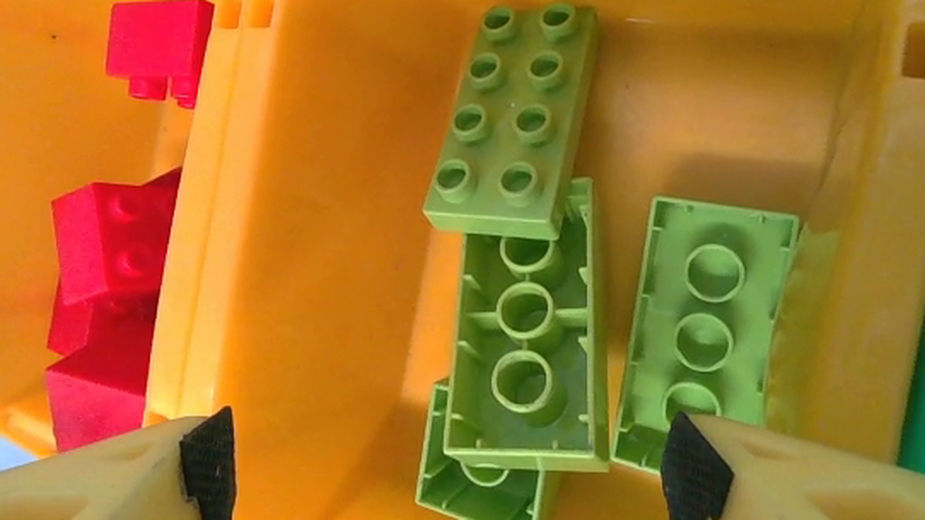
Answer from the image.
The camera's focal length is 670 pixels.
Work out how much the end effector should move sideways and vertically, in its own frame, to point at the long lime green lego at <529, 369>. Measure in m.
right 0.019 m; down 0.028 m
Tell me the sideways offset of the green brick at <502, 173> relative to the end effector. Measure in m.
right 0.013 m
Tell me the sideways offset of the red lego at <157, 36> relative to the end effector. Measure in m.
left 0.072 m
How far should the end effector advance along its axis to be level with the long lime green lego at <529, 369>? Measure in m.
0.050 m
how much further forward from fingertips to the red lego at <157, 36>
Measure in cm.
10.0 cm
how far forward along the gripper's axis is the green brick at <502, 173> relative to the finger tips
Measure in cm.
7.3 cm
